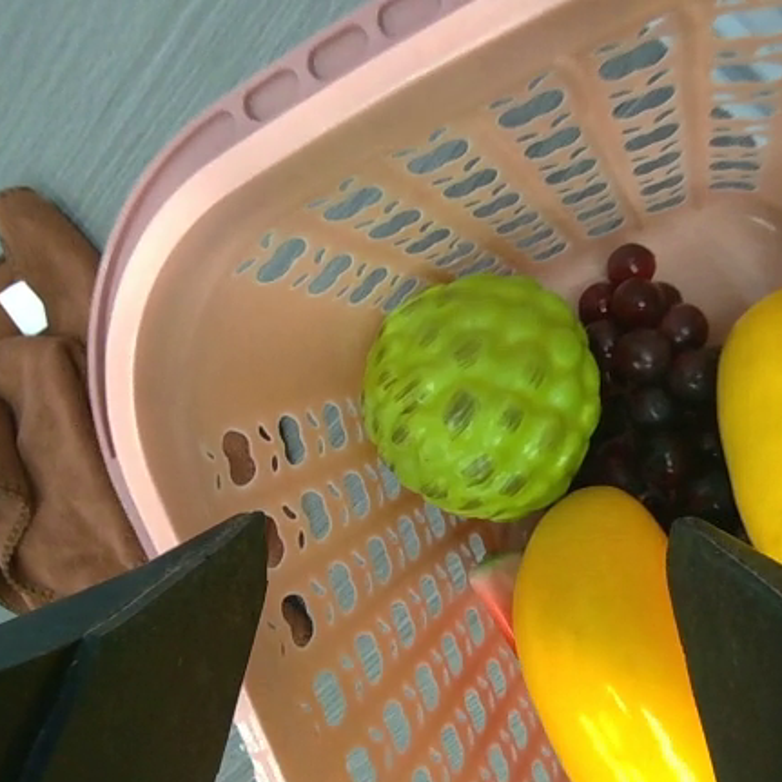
The span of the bumpy lime-green ball from edge to edge is 7cm.
Of the long yellow-orange fruit and the red-pink slice, the one sitting further away is the red-pink slice.
